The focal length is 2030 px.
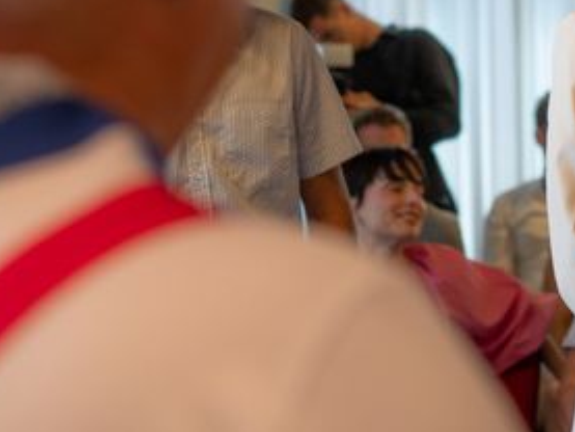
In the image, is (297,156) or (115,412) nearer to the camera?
(115,412)

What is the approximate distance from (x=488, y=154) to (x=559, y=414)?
19.6 ft

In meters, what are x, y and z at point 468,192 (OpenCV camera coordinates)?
(0.96, -0.13, 10.83)

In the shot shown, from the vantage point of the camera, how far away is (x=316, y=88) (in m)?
3.41

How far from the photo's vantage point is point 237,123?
333 centimetres

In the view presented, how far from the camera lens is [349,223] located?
3487 mm

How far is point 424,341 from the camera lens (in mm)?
881

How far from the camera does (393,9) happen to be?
32.9ft

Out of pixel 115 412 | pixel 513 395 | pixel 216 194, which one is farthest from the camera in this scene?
pixel 513 395

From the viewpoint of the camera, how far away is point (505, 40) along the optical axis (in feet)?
37.2

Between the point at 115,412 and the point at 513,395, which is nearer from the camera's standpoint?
the point at 115,412

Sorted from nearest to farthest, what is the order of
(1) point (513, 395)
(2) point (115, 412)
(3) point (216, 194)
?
(2) point (115, 412)
(3) point (216, 194)
(1) point (513, 395)

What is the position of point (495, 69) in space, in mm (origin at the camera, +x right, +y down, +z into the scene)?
(1149, -810, 11204)

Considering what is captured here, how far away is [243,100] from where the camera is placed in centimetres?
334

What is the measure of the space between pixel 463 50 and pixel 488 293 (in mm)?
5367

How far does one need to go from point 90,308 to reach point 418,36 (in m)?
6.99

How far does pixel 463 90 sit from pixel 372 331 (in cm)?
1003

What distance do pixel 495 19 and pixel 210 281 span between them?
1044cm

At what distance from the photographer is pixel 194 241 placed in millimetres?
889

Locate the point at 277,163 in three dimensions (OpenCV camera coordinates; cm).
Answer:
(-2, -9, 336)

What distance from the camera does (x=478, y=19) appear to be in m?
11.0

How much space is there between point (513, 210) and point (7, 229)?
22.0 ft

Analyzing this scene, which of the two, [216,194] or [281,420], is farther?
[216,194]
